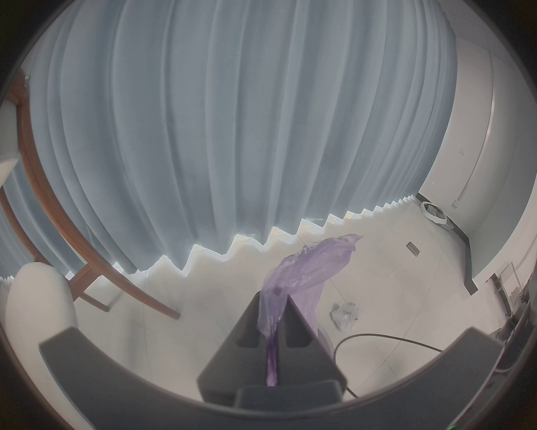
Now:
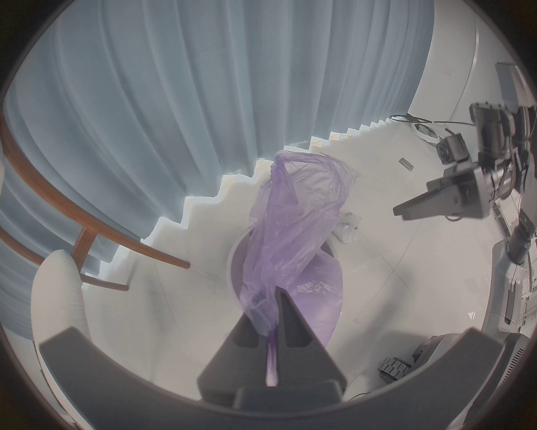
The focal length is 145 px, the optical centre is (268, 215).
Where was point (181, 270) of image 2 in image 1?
[168, 318]
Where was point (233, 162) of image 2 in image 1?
[250, 225]
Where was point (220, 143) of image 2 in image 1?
[243, 206]
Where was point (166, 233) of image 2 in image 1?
[164, 273]
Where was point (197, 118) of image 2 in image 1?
[229, 180]
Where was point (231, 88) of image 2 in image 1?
[268, 161]
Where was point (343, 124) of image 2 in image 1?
[360, 205]
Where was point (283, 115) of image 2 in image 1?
[308, 194]
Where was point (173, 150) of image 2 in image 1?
[197, 202]
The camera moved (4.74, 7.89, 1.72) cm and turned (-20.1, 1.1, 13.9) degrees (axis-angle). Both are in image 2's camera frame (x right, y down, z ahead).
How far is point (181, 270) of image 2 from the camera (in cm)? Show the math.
Match in image 1: (168, 318)
Lens distortion: too large to triangulate
Depth: about 49.4 cm
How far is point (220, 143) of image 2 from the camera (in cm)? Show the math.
Match in image 1: (243, 206)
Lens distortion: too large to triangulate
Depth: about 52.6 cm
